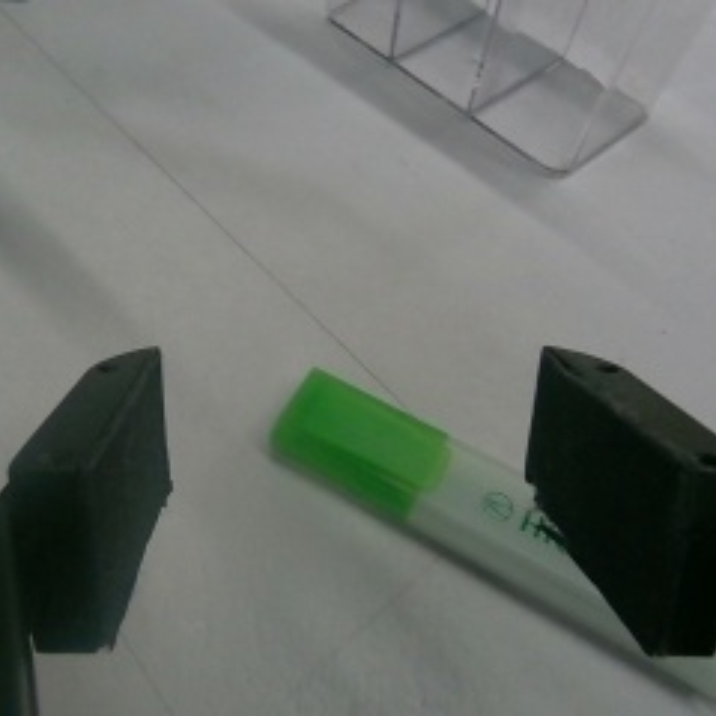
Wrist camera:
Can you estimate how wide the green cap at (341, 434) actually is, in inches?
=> roughly 0.9 in
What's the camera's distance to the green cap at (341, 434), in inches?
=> About 6.3 in from the camera.
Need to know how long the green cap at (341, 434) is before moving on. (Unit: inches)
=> Estimated 1.6 in.
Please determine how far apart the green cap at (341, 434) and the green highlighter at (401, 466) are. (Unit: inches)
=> Roughly 0.6 in.
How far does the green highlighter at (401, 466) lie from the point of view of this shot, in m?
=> 0.156 m.
